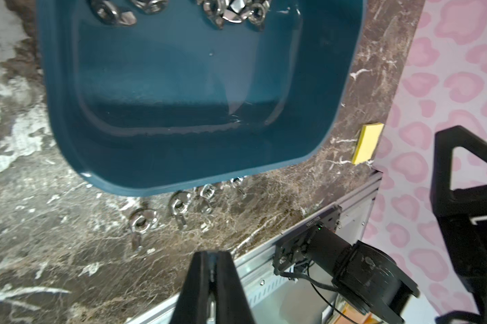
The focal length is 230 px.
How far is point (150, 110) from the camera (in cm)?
18.4
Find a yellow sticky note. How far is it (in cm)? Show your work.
Position in the image: (371, 130)
Opposite edges: (361, 162), (374, 123)
Size in the image = √((374 − 361)² + (162 − 123)²) = 41 px
Real size ≈ 8.0 cm
Depth = focal length × real size ÷ size in the image = 230 × 8.0 ÷ 41 = 44.9 cm
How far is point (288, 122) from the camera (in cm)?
25.7
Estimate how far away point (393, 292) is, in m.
0.327
